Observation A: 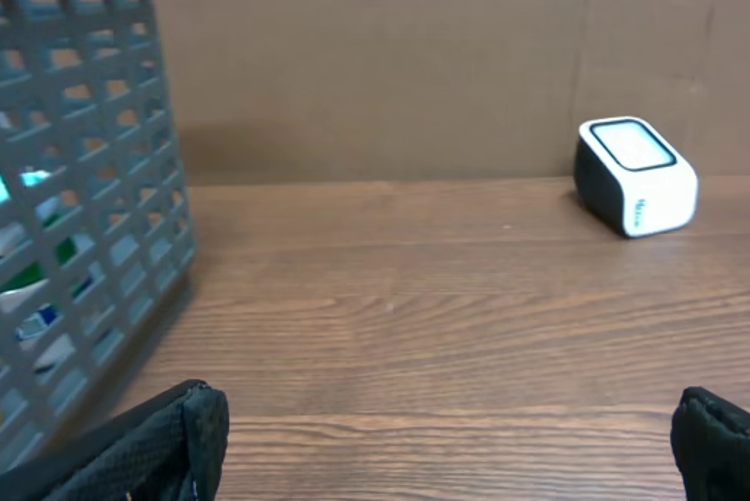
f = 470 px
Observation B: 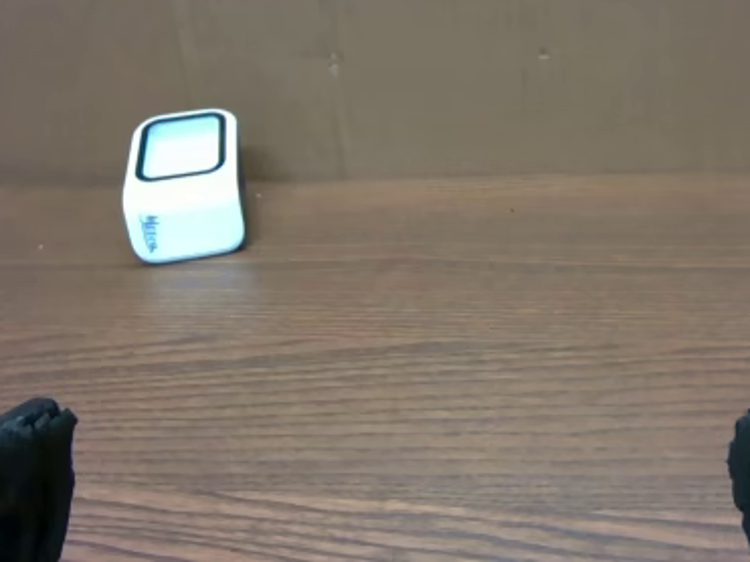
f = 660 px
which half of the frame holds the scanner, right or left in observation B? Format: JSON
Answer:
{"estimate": "left"}
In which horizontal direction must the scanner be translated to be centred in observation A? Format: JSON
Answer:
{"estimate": "left"}
